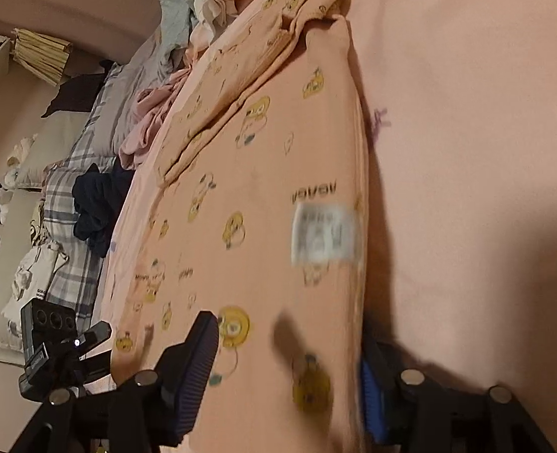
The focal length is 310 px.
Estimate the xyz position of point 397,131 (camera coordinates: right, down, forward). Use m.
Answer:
(0.050, -0.040, 0.118)

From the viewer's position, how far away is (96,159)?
100.6cm

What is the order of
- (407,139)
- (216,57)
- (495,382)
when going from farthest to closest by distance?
(216,57) > (407,139) > (495,382)

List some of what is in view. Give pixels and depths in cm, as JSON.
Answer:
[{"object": "white care label", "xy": [325, 234], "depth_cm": 12.6}]

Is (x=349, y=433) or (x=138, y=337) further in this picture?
(x=138, y=337)

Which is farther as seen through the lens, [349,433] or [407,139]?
[407,139]

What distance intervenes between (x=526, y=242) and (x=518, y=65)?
68 mm

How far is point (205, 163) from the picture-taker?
292mm

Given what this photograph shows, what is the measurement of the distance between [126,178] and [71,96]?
39.52 inches

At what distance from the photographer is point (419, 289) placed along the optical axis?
0.091 m

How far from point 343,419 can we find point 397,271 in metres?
0.056

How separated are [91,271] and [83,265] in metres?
0.034

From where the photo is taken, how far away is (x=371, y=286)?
0.348 feet

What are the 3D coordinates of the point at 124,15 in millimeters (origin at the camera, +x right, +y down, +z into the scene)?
(-783, -1081, 1148)

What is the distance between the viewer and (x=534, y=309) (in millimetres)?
60

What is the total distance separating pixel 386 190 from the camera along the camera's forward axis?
0.113 meters

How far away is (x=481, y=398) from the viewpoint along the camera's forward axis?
6.2 centimetres

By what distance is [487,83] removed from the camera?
0.088 meters
